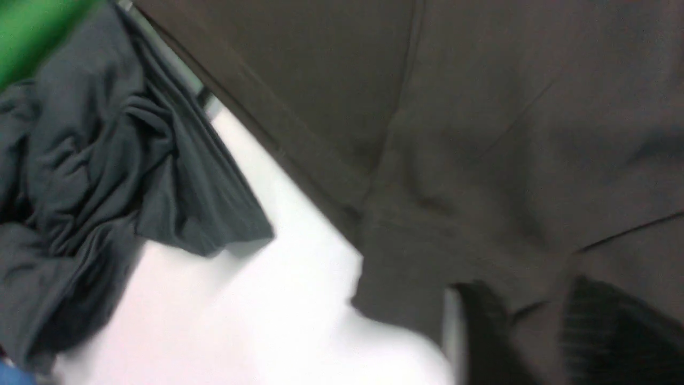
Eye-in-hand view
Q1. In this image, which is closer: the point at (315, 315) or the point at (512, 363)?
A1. the point at (512, 363)

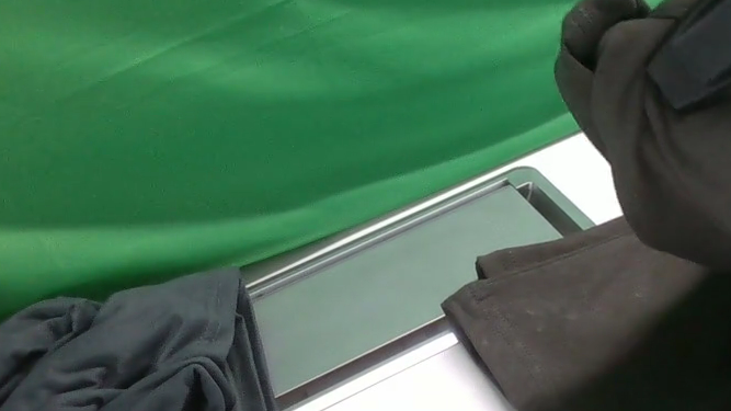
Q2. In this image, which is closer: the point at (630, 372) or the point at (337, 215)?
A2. the point at (630, 372)

